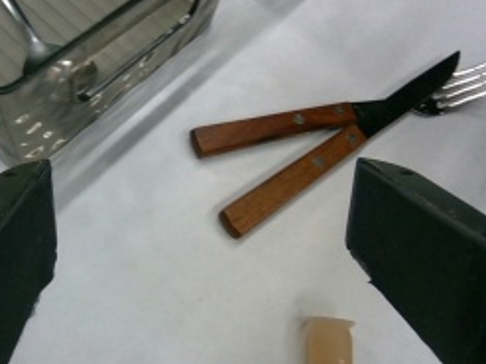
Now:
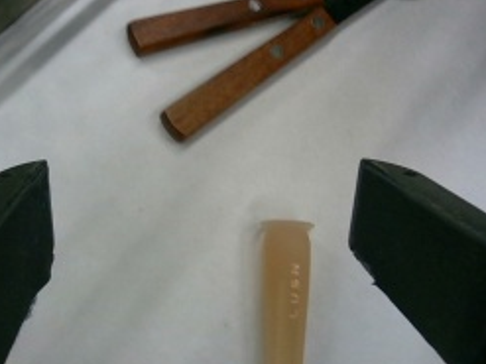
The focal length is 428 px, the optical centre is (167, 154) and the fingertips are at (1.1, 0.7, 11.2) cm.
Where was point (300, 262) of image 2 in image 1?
[344, 357]
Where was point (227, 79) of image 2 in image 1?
[277, 184]
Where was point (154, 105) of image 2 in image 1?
[212, 203]
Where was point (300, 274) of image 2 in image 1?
out of view
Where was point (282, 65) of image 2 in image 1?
[322, 173]
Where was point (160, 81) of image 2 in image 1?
[217, 181]
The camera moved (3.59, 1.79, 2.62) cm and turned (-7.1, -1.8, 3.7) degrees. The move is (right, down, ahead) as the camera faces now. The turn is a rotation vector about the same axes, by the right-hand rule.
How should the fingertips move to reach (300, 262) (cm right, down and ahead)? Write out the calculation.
Same point in image 1: (344, 357)
Lens distortion: small
Corrected for the turn = (344, 357) rotated by (7.1, 1.8, -3.7) degrees = (362, 286)
Parallax in x = 362 - 300 = 62 px
Pixels from centre = 362 - 167 = 195 px
Depth = (focal length · move right - pixels from centre · move ahead) / parallax = (428 · 3.59 - 195 · 2.62) / 62 = (1536.52 - 510.9) / 62 = 1025.62 / 62 = 16.5 cm
Right of the camera = (x - centre x) · depth / focal length = (300 - 167) · 16.5 / 428 = 5.1 cm
Down from the camera = (y - centre y) · depth / focal length = (262 - 154) · 16.5 / 428 = 4.2 cm
Offset = (right, down, depth) - fingertips = (5.1, 4.2, 16.5) - (1.1, 0.7, 11.2) = (4.0, 3.5, 5.3) cm
Between the fingers? no
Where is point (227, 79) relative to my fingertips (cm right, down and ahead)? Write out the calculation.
Same point in image 1: (277, 184)
Lens distortion: small
Corrected for the turn = (277, 184) rotated by (7.1, 1.8, -3.7) degrees = (291, 123)
Parallax in x = 291 - 227 = 64 px
Pixels from centre = 291 - 167 = 124 px
Depth = (focal length · move right - pixels from centre · move ahead) / parallax = (428 · 3.59 - 124 · 2.62) / 64 = (1536.52 - 324.88) / 64 = 1211.64 / 64 = 18.9 cm
Right of the camera = (x - centre x) · depth / focal length = (227 - 167) · 18.9 / 428 = 2.6 cm
Down from the camera = (y - centre y) · depth / focal length = (79 - 154) · 18.9 / 428 = -3.3 cm
Offset = (right, down, depth) - fingertips = (2.6, -3.3, 18.9) - (1.1, 0.7, 11.2) = (1.5, -4.0, 7.7) cm
Between the fingers? no
